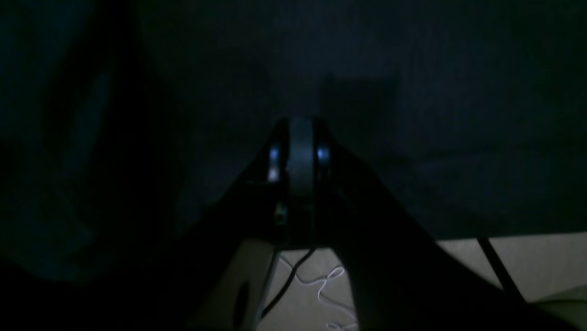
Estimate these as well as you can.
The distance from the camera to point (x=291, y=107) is 0.146 m.
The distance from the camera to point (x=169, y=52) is 0.144 m.
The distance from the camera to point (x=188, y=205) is 0.186 m.
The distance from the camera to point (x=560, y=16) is 0.110 m.
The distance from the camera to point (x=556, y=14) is 0.110 m.
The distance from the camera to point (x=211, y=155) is 0.167 m.
